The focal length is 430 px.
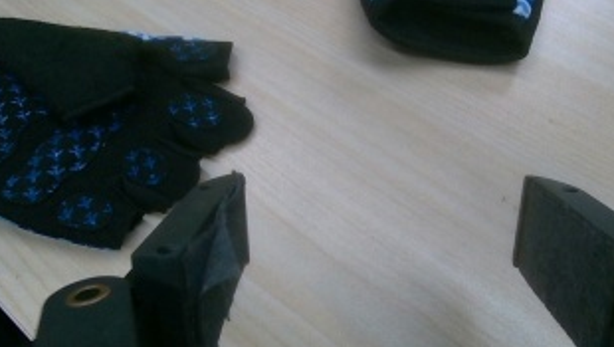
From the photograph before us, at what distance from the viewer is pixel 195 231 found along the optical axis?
73 millimetres

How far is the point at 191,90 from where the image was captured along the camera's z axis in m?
0.16

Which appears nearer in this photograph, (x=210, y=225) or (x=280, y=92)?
(x=210, y=225)

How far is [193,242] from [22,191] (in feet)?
0.34

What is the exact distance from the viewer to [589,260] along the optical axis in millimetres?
70

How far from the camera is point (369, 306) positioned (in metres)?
0.13

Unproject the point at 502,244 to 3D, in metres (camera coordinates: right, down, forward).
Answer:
(0.063, 0.023, 0.134)

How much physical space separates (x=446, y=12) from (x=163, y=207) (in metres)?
0.13

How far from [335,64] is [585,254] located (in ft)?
0.41

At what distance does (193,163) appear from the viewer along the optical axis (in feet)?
0.49

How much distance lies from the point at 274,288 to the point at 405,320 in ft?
0.13

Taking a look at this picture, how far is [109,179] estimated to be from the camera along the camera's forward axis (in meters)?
0.15

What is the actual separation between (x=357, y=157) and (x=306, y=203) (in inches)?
0.99

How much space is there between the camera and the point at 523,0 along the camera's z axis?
0.540 ft

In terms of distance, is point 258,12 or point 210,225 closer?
point 210,225

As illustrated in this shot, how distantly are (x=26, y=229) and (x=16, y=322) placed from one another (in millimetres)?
28

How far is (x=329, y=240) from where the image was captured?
0.458 feet

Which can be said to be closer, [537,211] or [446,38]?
[537,211]

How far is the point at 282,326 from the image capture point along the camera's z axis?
12.8 centimetres

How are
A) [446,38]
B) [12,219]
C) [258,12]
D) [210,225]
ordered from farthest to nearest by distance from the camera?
[258,12]
[446,38]
[12,219]
[210,225]

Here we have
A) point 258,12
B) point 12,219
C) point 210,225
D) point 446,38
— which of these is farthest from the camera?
point 258,12

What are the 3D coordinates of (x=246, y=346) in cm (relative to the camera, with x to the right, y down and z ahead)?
(-1.7, 5.0, 12.6)

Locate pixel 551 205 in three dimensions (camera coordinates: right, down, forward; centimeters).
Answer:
(4.9, 0.6, 8.3)
